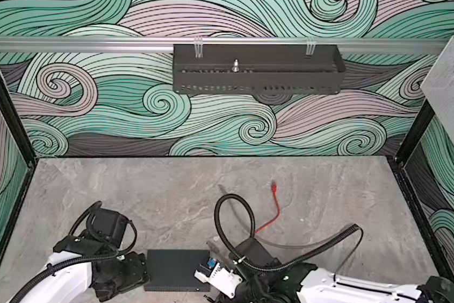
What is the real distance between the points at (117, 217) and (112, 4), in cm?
53.4
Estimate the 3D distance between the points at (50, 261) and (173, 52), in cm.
58.8
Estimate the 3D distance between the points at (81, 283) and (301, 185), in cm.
78.3
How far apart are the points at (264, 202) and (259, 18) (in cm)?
49.2
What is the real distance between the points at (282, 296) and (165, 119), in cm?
71.1
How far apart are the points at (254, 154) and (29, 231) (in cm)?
71.6
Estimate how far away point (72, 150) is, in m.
1.284
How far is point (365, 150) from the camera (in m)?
1.289
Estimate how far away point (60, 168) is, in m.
1.223
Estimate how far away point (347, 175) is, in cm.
121.3
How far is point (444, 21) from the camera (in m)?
0.966
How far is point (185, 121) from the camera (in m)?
1.200
